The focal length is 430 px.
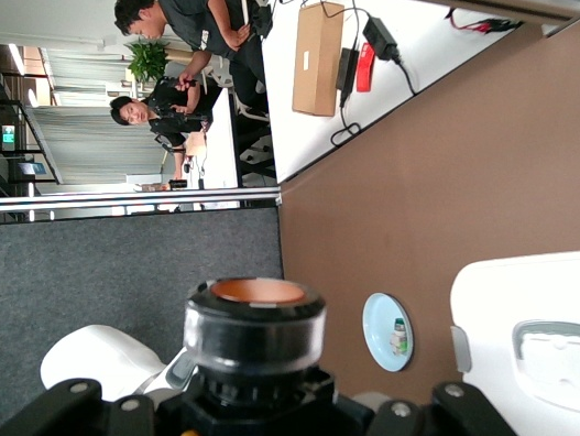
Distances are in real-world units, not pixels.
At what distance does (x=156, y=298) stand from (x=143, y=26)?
179.4 cm

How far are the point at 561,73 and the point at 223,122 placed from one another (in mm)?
2003

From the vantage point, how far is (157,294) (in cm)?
149.6

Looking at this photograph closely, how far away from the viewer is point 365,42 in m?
1.032

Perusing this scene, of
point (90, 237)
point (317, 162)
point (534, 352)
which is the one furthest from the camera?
point (90, 237)

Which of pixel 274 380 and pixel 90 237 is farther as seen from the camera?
pixel 90 237

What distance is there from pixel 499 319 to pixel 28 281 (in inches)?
54.86

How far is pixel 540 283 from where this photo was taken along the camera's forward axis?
1.558 feet

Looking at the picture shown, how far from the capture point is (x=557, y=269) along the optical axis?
17.94 inches

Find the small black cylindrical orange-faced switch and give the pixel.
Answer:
[255, 326]

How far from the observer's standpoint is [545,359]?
1.574 feet

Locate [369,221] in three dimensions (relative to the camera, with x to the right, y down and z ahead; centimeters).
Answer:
(20.1, 0.9, 107.7)

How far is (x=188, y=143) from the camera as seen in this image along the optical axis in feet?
9.665

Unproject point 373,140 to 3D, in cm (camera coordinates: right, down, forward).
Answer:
(20.6, -19.1, 104.1)

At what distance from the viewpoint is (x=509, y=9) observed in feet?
1.714

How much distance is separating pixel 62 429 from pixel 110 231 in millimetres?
1488

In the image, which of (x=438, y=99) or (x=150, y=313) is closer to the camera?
(x=438, y=99)

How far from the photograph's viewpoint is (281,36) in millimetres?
1527
